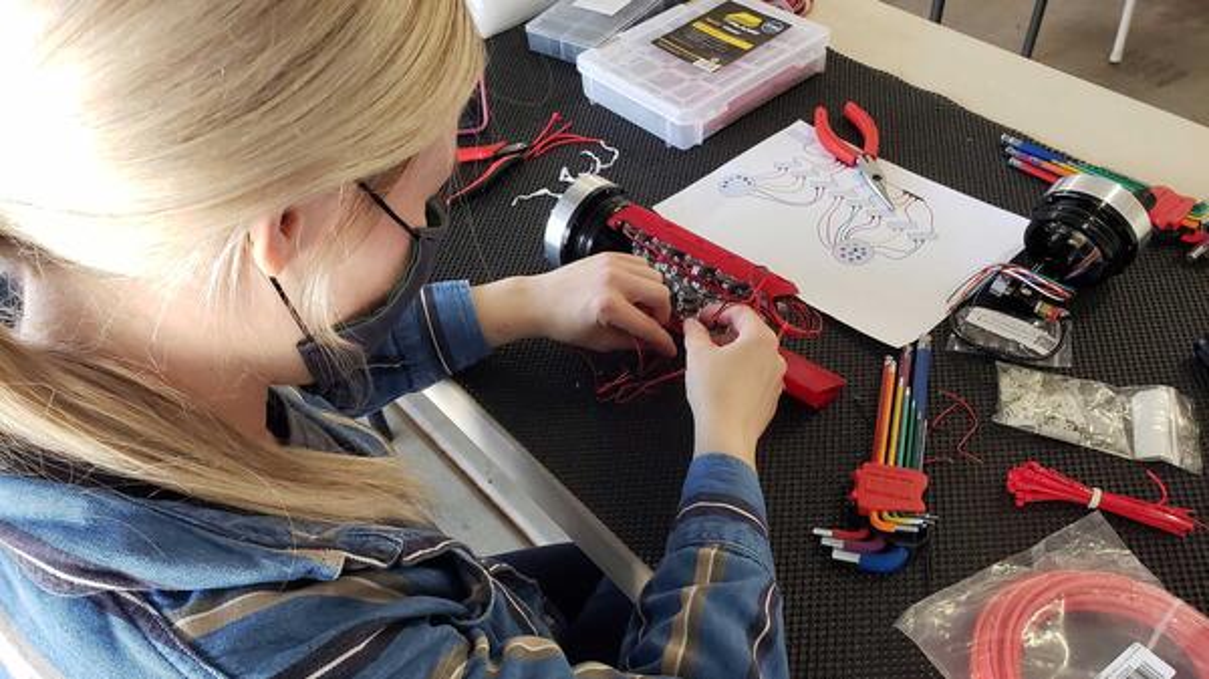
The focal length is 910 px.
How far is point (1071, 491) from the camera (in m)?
0.638
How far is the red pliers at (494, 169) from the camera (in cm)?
96.2
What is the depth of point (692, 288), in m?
0.801
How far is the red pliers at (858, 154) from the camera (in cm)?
92.7
